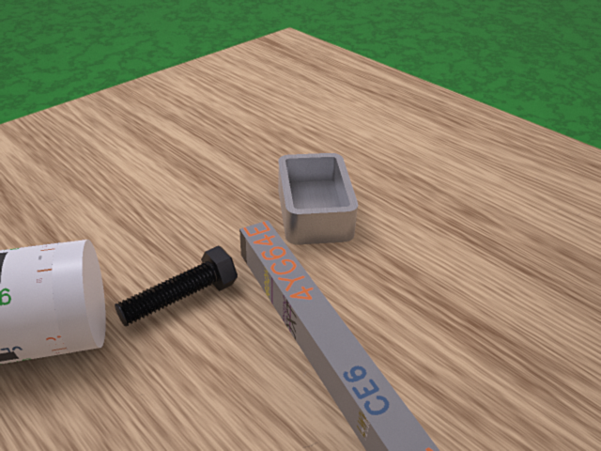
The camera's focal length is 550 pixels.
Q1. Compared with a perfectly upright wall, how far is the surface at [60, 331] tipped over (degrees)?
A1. About 11 deg.

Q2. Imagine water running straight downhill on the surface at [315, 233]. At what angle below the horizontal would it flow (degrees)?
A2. About 90 deg.

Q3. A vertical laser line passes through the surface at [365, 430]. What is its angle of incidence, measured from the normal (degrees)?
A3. About 90 deg.

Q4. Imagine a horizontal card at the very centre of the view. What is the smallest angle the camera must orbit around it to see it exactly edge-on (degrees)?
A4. About 40 deg.

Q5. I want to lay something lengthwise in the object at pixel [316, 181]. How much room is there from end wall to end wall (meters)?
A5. About 0.065 meters.

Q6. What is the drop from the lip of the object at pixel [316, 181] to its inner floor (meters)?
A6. About 0.023 meters.

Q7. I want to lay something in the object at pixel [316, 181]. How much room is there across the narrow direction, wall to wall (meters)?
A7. About 0.041 meters.

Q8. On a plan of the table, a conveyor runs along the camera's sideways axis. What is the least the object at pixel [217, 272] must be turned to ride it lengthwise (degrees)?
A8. About 38 deg.

